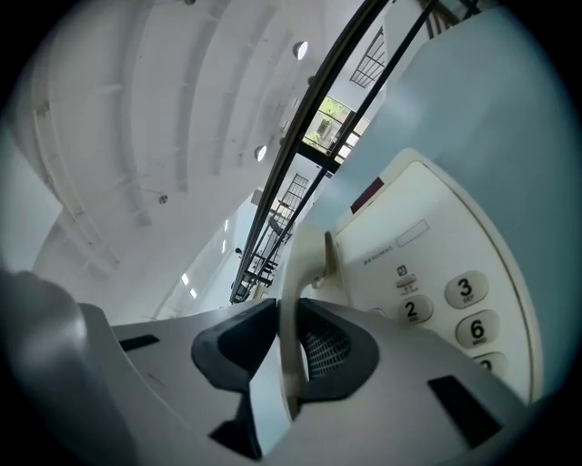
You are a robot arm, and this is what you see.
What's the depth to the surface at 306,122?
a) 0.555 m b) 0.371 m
a)
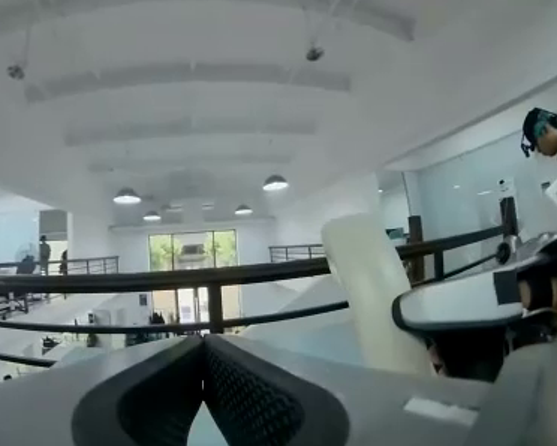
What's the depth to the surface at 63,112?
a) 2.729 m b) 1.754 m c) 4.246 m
a)
